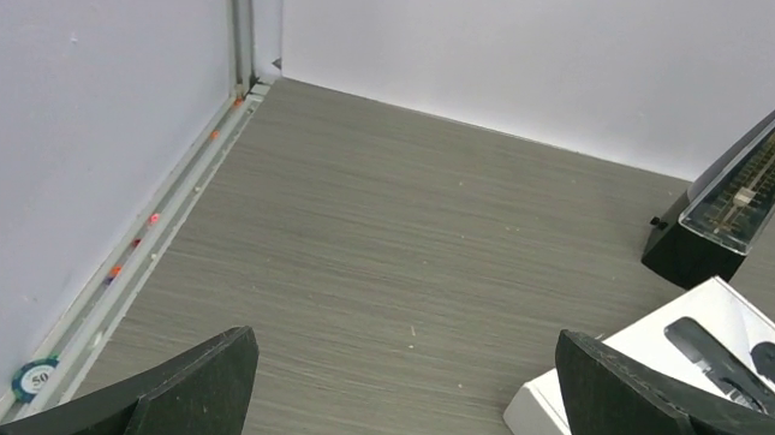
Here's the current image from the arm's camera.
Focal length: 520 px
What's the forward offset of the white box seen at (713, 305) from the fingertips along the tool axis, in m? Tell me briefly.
0.212 meters or so.
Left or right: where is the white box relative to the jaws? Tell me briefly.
From what I can see, right.
